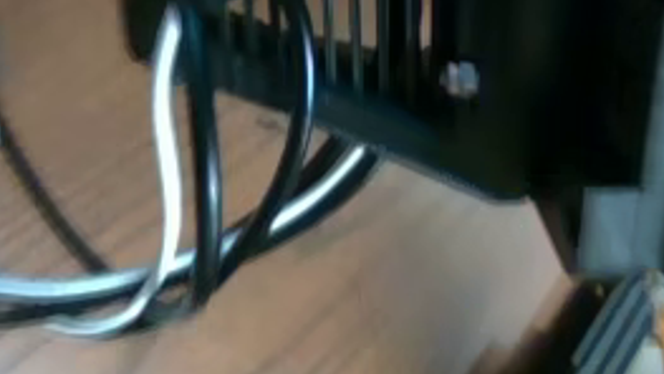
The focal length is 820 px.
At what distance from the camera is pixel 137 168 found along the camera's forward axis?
27.9cm

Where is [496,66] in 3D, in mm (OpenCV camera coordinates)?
(26, -19, 134)

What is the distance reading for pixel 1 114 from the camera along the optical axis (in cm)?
24.2

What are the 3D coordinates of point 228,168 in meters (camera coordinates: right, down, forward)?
(-0.039, -0.007, 0.305)

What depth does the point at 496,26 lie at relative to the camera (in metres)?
0.131

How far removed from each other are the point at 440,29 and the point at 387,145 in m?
0.023

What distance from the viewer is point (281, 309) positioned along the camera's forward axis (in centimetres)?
33.3

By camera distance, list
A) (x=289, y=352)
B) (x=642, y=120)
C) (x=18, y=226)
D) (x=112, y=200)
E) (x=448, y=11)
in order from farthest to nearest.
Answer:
(x=289, y=352), (x=112, y=200), (x=18, y=226), (x=448, y=11), (x=642, y=120)

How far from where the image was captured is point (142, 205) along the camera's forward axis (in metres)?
0.281

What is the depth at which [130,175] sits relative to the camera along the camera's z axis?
27.7cm

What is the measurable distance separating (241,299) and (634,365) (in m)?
0.309

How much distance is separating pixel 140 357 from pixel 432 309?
17.0 centimetres

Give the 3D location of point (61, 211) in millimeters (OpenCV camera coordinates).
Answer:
(-87, 8, 259)

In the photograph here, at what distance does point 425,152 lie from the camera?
0.480 feet

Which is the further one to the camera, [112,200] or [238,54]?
[112,200]

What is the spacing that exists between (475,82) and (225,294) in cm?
19.5

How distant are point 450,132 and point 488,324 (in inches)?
12.58

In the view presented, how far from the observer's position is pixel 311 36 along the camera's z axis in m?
0.143

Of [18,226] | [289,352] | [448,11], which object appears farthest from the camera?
[289,352]

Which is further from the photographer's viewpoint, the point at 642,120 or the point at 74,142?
the point at 74,142

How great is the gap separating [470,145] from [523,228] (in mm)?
337

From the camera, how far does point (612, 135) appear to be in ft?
0.408
